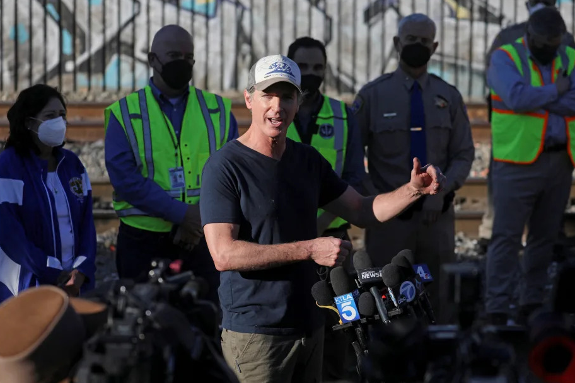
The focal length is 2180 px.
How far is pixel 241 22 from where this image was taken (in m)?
25.9

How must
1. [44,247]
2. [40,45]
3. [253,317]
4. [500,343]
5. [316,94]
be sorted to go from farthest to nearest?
[40,45]
[316,94]
[44,247]
[253,317]
[500,343]

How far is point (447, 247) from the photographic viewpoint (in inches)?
584

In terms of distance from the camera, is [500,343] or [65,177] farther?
[65,177]

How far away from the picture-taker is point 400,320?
7.17 m

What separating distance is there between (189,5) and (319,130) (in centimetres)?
1232

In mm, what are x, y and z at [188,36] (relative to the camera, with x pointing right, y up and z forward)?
(-619, 965, 13607)

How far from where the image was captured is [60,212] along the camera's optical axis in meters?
11.8

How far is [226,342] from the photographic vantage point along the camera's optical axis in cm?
920

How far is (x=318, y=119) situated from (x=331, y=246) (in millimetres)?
5640

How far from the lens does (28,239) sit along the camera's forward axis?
456 inches

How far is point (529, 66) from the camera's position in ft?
53.2

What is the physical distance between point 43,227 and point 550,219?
5.96 metres

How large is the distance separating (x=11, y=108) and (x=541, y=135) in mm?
5266

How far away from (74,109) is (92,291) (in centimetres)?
1696

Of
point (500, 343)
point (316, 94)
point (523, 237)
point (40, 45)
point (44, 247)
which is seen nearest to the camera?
point (500, 343)

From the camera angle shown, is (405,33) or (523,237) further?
(523,237)

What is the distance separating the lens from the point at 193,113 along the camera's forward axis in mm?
13326

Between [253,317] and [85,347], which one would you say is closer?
[85,347]

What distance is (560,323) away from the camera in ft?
20.6

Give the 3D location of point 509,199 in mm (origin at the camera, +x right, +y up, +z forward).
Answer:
(1664, -59, 16394)

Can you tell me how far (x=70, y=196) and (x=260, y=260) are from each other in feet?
11.6

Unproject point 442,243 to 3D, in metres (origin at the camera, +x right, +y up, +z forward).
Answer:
(1.05, -0.35, 14.74)
